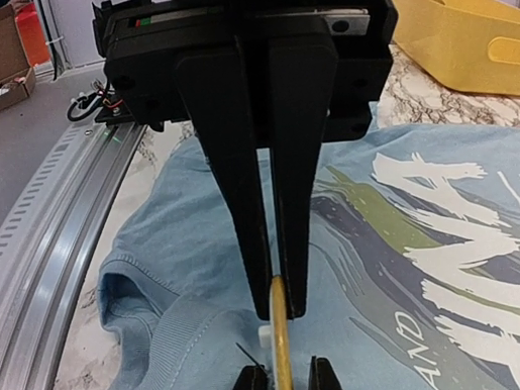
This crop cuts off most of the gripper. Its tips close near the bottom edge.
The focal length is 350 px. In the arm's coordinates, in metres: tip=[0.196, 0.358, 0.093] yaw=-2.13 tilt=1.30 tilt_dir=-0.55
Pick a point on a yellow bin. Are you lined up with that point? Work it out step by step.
Yellow bin: at (478, 43)
Where the gripper would land if lowered vertically: (277, 380)
Offset right in the image ≈ 0.262 m
Offset up in the image ≈ 0.364 m
Image right, in the arm's axes = (cos(yaw), sin(yaw)) = (cos(-2.13), sin(-2.13)) = (-0.531, -0.848)
Image up, in the arm's axes = (-sin(yaw), cos(yaw)) = (0.848, -0.531)
Move = offset right × image right + offset up × image up = 0.262 × (-0.531, -0.848) + 0.364 × (0.848, -0.531) = (0.170, -0.415) m
Goal = tip + move = (0.196, 0.358) + (0.170, -0.415) = (0.366, -0.057) m
Length of the move = √(0.170² + (-0.415)²) = 0.448 m
Lined up (within 0.02 m)? 0.448 ≥ 0.02, so no
